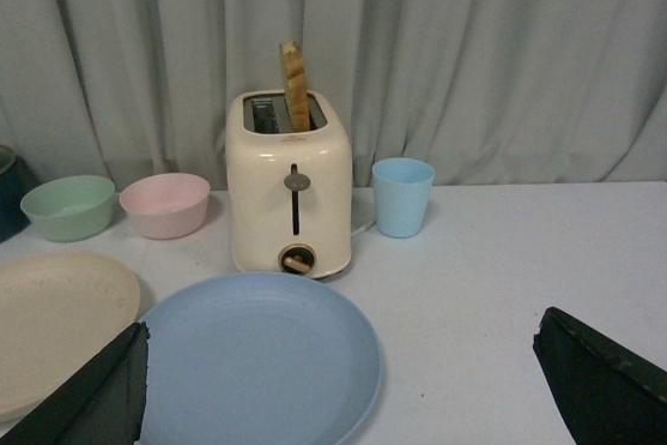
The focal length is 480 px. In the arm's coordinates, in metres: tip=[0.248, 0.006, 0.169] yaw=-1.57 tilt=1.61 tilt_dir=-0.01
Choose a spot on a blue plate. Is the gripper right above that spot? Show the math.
Blue plate: pixel (261, 372)
Spot straight below the gripper: below the image
Error right in the image: about -0.035 m
Error up in the image: about 0.228 m
Image right, in the arm's axes = (cos(yaw), sin(yaw)) = (cos(-1.57), sin(-1.57)) = (0.001, -1.000)
Image up, in the arm's axes = (-sin(yaw), cos(yaw)) = (1.000, 0.001)
Move = error right * image right + error up * image up = -0.035 * (0.001, -1.000) + 0.228 * (1.000, 0.001) = (0.228, 0.035) m
New position = tip + move = (0.248, 0.006) + (0.228, 0.035) = (0.476, 0.041) m
Length of the move = sqrt(0.228^2 + 0.035^2) = 0.231 m
Lined up (within 0.02 m)? 0.231 >= 0.02, so no
